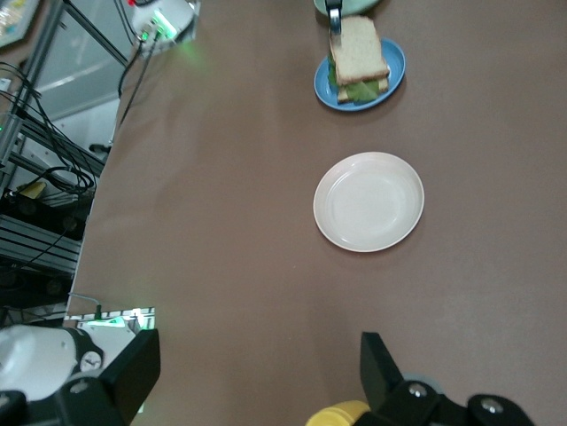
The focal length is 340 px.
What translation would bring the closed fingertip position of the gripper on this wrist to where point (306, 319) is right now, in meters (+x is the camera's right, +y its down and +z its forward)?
(0.048, 0.124, 0.434)

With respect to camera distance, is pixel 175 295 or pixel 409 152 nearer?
pixel 409 152

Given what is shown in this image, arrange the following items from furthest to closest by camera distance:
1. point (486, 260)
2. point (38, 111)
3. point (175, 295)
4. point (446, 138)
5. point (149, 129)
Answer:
point (38, 111)
point (149, 129)
point (175, 295)
point (446, 138)
point (486, 260)

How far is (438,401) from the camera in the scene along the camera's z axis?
100 mm

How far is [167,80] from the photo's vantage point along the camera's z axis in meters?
1.046

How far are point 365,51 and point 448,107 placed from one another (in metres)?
0.203

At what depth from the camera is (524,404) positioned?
0.447 m

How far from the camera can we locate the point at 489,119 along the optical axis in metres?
0.621

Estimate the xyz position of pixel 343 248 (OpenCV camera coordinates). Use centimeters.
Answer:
(10.1, 5.9, 60.4)

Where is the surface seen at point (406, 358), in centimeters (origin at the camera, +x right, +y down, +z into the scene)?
(18.3, 21.8, 51.8)

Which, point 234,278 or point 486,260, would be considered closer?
point 486,260

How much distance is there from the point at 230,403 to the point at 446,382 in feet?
1.153

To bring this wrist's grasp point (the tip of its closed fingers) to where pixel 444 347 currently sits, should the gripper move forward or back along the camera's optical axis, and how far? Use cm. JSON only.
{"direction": "forward", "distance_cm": 34.1}

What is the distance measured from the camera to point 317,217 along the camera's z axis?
64.6 cm

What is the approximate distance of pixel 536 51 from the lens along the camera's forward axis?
64.1 cm

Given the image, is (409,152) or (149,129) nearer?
(409,152)

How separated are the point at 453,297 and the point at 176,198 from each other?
2.059 ft

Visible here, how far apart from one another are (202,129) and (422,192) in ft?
1.895

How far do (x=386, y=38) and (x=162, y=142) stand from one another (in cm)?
62.1

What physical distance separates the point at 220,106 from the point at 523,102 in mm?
675

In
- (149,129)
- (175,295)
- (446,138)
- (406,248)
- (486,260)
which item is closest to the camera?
(486,260)

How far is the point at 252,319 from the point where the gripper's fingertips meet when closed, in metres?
0.494

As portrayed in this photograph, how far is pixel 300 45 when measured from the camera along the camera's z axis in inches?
34.95

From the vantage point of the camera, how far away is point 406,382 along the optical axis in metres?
0.108

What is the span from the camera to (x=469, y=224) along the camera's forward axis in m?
0.560

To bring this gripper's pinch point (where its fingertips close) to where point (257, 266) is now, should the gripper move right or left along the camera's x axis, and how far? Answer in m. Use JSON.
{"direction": "left", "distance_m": 0.045}

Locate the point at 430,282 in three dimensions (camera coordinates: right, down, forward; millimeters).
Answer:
(232, 109, 548)
